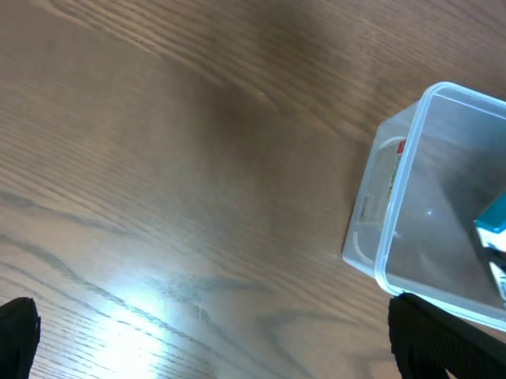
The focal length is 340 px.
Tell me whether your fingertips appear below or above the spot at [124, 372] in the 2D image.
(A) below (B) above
B

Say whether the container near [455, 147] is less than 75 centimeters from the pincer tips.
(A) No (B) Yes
B

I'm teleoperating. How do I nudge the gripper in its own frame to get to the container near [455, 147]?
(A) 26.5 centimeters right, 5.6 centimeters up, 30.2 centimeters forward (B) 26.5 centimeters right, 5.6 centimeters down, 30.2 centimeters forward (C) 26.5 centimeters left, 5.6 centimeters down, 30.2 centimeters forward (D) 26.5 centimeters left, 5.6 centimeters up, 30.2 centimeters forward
B

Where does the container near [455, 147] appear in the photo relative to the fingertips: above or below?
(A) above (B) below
A

